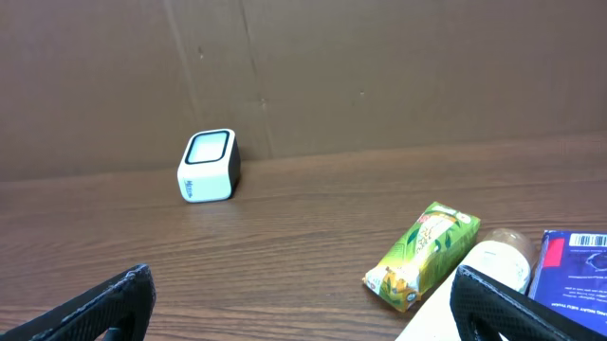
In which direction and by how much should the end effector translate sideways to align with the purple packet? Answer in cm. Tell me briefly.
19.0 cm to the right.

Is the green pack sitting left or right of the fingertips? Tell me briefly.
Right, that's it.

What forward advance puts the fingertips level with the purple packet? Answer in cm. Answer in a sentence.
That'd be 9.3 cm.

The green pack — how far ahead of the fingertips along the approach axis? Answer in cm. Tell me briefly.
Looks like 15.7 cm.

